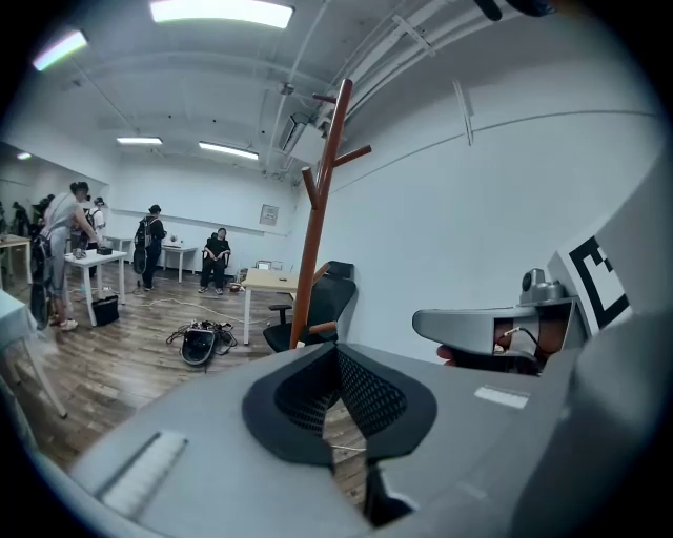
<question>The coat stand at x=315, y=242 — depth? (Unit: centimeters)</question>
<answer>32.3</answer>
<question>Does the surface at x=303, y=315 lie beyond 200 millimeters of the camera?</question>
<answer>Yes.</answer>
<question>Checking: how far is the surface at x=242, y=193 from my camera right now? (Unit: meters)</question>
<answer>3.684</answer>
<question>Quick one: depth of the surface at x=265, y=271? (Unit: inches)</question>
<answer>88.9</answer>
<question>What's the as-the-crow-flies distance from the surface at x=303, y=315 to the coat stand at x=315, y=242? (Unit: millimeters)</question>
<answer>162</answer>
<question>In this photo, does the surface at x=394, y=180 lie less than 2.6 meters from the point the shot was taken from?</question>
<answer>Yes.</answer>
